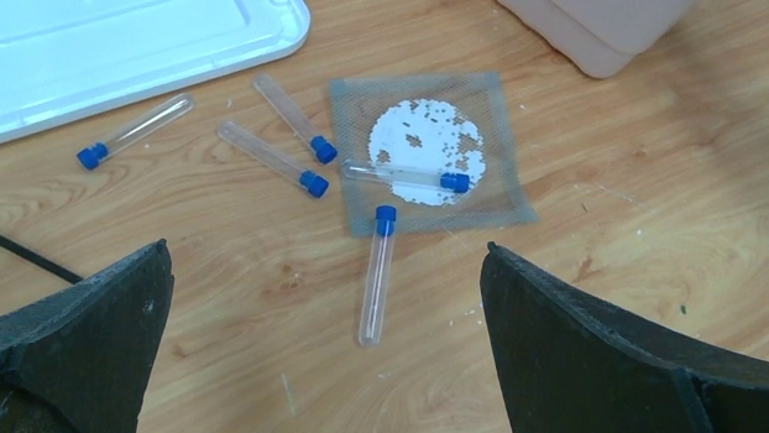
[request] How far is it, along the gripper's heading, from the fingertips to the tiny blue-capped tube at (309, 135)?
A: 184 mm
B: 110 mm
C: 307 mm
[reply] A: 184 mm
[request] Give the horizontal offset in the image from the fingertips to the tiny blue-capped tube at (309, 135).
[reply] 15 mm to the left.
